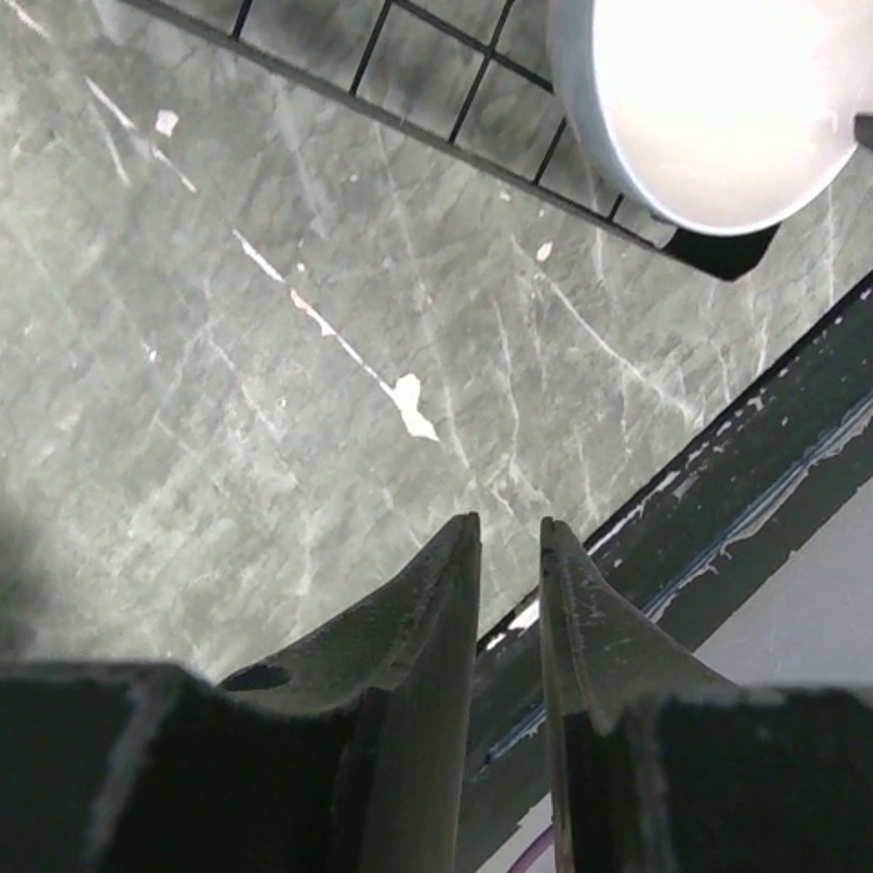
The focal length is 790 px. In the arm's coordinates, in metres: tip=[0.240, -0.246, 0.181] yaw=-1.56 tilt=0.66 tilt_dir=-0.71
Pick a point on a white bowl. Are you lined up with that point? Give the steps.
White bowl: pixel (712, 90)
Spot straight below the gripper: (315, 321)
Error right in the picture ≈ 0.111 m
Error up in the picture ≈ 0.079 m
Picture right, in the arm's axes = (cos(yaw), sin(yaw)) = (cos(-1.56), sin(-1.56)) = (0.011, -1.000)
Picture up, in the arm's axes = (-sin(yaw), cos(yaw)) = (1.000, 0.011)
Move = error right × picture right + error up × picture up = 0.111 × (0.011, -1.000) + 0.079 × (1.000, 0.011) = (0.080, -0.110) m
New position = tip + move = (0.240, -0.246) + (0.080, -0.110) = (0.320, -0.356) m
Distance to move = √(0.080² + (-0.110)²) = 0.136 m
Lined up (within 0.02 m)? 0.136 ≥ 0.02, so no
